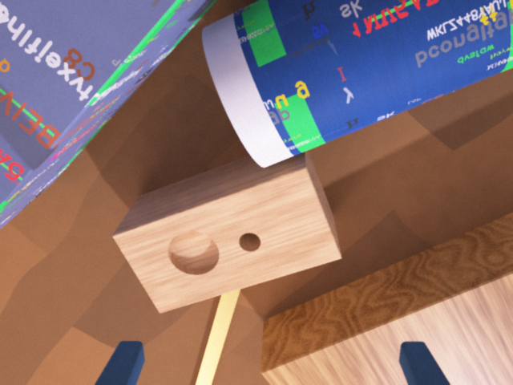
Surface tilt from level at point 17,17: 0 degrees
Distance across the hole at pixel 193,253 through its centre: 3cm
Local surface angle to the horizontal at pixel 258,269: 0 degrees
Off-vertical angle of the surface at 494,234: 0 degrees
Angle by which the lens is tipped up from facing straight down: 25 degrees
